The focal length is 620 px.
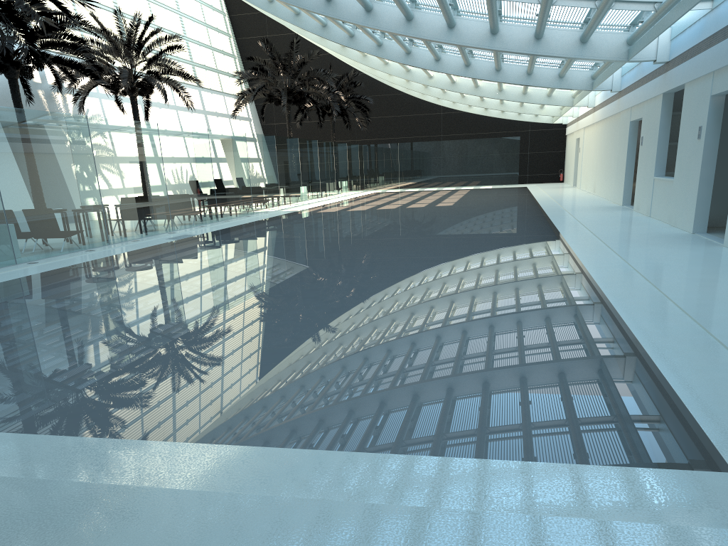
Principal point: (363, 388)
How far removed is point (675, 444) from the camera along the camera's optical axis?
322 cm

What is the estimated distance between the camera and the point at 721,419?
11.4 feet

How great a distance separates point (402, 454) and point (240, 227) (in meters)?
15.3

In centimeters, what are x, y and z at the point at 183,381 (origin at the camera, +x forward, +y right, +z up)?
(457, -133, 5)

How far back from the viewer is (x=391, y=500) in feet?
9.07

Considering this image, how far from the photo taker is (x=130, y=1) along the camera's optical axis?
27.4m

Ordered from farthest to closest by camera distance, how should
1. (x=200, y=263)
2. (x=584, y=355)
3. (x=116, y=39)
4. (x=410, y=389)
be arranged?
(x=116, y=39) → (x=200, y=263) → (x=584, y=355) → (x=410, y=389)

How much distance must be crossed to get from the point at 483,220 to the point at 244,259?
7548 mm

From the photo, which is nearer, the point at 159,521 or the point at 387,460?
the point at 159,521

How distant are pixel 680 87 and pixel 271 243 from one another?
8.88m

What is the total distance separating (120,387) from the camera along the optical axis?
177 inches

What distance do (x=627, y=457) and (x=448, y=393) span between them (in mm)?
1281

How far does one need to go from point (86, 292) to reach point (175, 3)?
29946 millimetres

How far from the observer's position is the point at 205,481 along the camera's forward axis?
9.88 feet

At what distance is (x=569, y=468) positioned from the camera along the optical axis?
3.02 meters

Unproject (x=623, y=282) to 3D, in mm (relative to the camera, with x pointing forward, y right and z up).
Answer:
(7306, 3054, 1246)

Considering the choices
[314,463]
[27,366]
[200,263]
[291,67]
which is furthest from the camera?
[291,67]

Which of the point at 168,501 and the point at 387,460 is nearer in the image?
the point at 168,501

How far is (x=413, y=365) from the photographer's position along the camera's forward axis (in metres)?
4.68

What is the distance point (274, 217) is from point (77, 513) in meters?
18.6

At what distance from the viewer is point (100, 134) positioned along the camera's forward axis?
43.8ft

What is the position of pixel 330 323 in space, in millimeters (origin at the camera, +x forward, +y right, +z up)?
(6091, -325, 641)

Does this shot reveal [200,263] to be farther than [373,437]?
Yes
